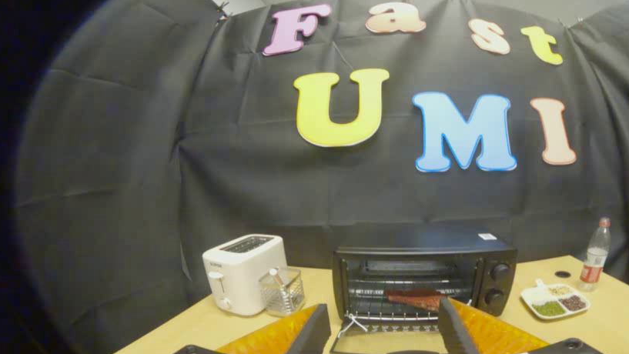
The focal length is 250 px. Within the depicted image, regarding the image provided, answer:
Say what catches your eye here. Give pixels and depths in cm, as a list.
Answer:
- oven (423, 274): 57.3 cm

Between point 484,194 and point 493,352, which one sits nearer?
point 493,352

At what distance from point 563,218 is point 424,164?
630 mm

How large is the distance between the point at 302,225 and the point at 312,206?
86 mm

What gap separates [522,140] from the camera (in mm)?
651

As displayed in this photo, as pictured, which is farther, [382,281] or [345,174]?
[345,174]

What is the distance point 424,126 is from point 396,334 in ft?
2.35

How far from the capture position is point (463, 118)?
2.388 feet

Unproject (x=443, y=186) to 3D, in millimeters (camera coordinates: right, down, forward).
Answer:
(427, 33, 742)

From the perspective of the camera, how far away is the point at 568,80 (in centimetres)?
57.2

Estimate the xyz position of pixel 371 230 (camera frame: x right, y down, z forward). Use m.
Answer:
(0.141, 0.154, 0.595)

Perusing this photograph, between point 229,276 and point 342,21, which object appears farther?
point 342,21

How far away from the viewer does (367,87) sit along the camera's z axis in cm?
83.0

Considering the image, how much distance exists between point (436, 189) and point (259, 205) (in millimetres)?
638

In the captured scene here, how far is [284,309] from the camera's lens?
1.664 feet

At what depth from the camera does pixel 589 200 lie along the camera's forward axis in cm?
50.7

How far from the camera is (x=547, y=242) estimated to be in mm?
573

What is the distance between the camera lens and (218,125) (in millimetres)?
957
